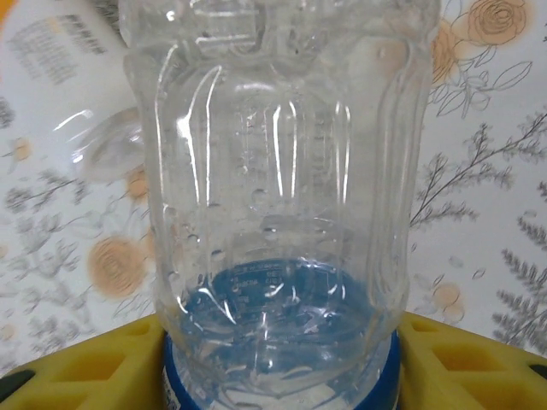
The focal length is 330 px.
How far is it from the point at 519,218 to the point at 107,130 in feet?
0.671

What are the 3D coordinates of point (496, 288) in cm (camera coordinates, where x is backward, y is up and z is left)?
(-16.9, -4.3, -11.3)

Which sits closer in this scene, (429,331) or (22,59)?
(429,331)

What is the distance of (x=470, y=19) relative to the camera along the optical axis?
17.1 cm

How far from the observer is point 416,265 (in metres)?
0.176

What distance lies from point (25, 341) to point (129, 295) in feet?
0.285

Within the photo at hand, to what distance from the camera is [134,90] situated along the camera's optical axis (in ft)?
0.504

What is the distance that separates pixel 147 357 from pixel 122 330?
1.1 cm

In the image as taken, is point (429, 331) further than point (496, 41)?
No

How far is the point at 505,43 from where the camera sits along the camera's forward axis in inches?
6.62

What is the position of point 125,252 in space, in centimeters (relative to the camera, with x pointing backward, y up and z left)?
(-20.9, -3.0, 9.5)

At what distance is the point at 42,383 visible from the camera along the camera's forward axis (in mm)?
60

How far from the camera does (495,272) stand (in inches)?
6.65

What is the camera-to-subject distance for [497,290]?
0.169m

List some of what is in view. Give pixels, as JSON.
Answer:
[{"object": "blue label", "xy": [286, 286]}]

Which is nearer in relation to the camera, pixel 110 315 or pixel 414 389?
pixel 414 389

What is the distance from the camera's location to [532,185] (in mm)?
166

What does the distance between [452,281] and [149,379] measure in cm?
15.5
